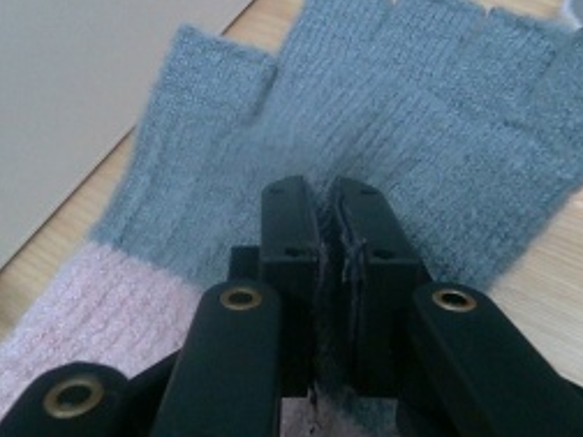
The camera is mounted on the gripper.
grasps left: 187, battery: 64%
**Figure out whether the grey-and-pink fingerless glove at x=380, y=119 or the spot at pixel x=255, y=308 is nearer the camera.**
The spot at pixel x=255, y=308

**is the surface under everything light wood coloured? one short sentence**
Yes, the surface is a light wood colour.

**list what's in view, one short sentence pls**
A two-tone knit fingerless glove, black gripper jaws, a wooden surface and a flat pale grey object at the upper left.

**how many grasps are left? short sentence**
There are 187 grasps left.

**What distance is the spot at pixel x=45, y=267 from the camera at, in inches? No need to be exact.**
About 9 inches

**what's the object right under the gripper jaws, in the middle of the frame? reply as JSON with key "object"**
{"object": "fingerless knit glove"}

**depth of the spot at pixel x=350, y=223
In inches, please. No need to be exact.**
About 3 inches

